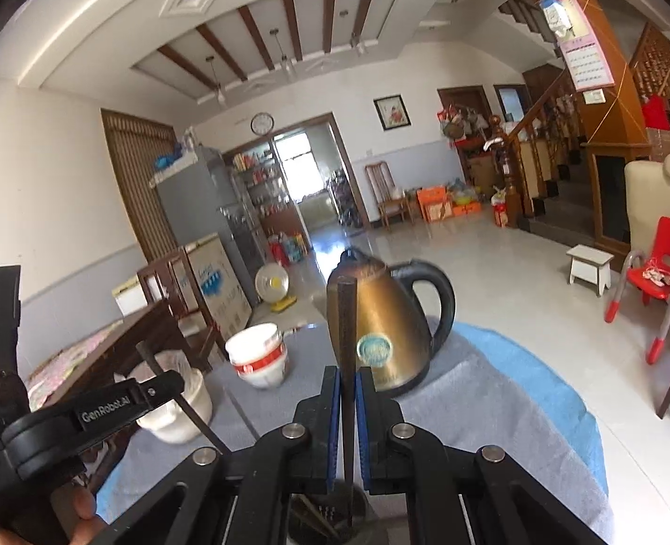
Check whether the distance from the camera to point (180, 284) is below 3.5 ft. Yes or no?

No

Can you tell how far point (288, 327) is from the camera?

Close to 7.5 ft.

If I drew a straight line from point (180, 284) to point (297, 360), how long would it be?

They're about 4.0 ft apart.

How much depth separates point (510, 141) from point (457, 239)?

About 2.1 ft.

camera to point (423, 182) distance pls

Somewhere near 14.5 ft.

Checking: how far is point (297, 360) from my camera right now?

Close to 2.1 ft.

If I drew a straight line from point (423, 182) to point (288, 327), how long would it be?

~11.1 ft

